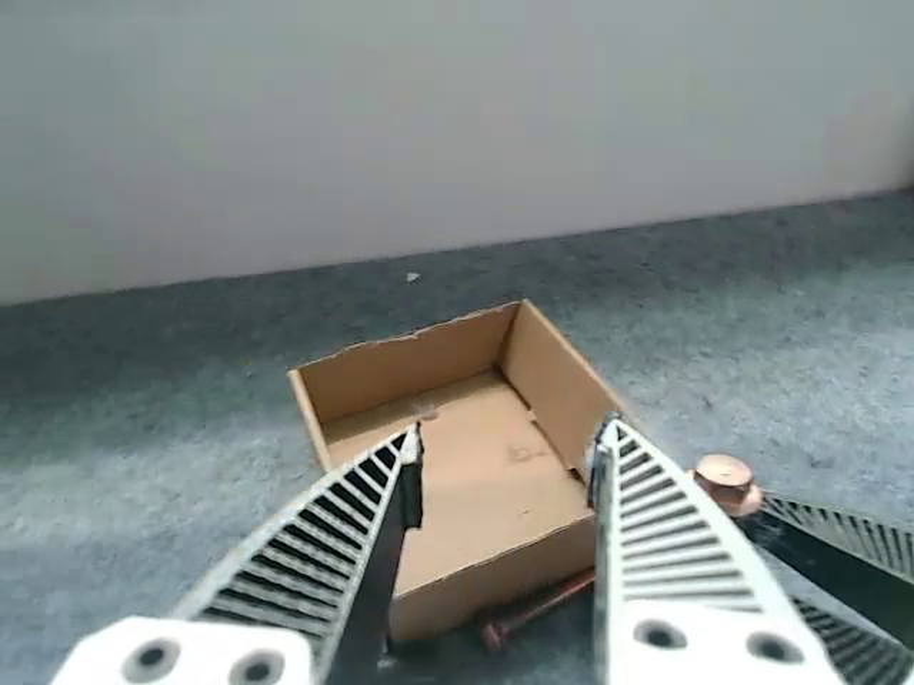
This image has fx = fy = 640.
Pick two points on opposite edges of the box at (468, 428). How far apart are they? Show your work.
Real size ≈ 16.0 cm
Edges: (427, 328), (534, 588)
Apparent size = √((534 − 427)² + (588 − 328)²) = 281 px
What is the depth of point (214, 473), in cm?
37.4
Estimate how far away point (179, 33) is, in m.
0.404
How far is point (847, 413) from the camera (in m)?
0.395
